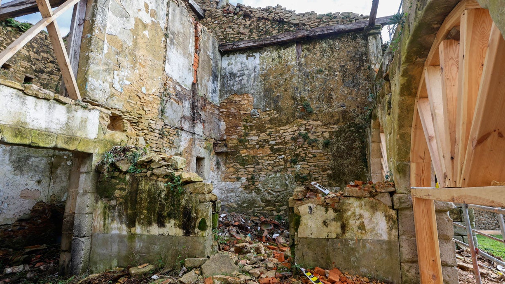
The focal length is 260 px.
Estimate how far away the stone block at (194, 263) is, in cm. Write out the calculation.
Endpoints: (184, 260), (208, 259)
Actual size ≈ 36.6 cm
Size in pixels = √((208 − 184)² + (260 − 259)²) = 24 px
Depth = focal length × actual size ÷ size in pixels = 260 × 36.6 ÷ 24 = 396.5 cm
